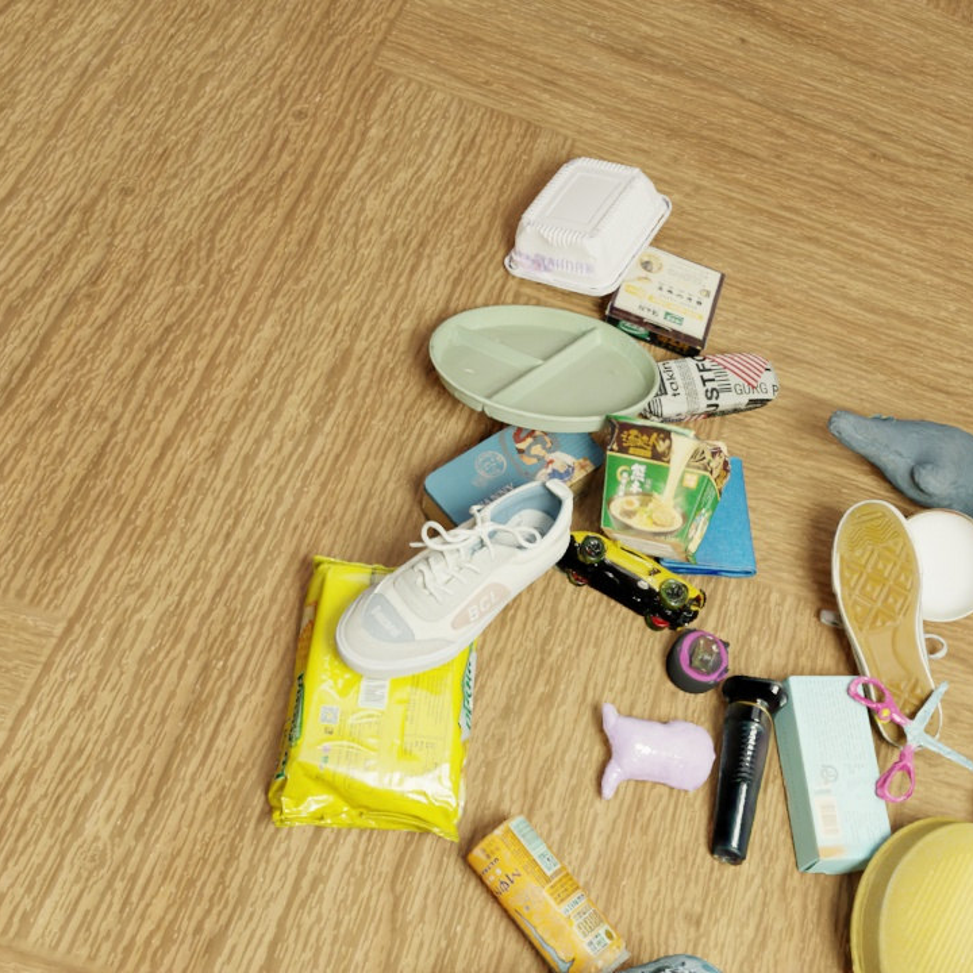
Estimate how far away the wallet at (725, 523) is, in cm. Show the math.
Edge pixels: (740, 459), (667, 568)
True span: about 13.1 cm
Span in pixels = sqrt((740 - 667)^2 + (568 - 459)^2) = 131 px
Focal length: about 1240 px
Distance from the camera = focal length * true span / span in pixels = 1240 * 13.1 / 131 = 124.0 cm
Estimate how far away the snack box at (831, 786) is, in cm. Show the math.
Edge pixels: (815, 675), (847, 872)
True span: about 18.2 cm
Span in pixels = sqrt((847 - 815)^2 + (872 - 675)^2) = 200 px
Distance from the camera = focal length * true span / span in pixels = 1240 * 18.2 / 200 = 112.8 cm
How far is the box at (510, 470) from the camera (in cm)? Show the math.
Edge pixels: (424, 495), (602, 449)
True span: about 17.5 cm
Span in pixels = sqrt((602 - 424)^2 + (495 - 449)^2) = 184 px
Distance from the camera = focal length * true span / span in pixels = 1240 * 17.5 / 184 = 117.9 cm
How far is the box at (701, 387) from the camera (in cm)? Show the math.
Edge pixels: (643, 409), (779, 389)
True span: about 14.4 cm
Span in pixels = sqrt((779 - 643)^2 + (409 - 389)^2) = 137 px
Distance from the camera = focal length * true span / span in pixels = 1240 * 14.4 / 137 = 130.3 cm
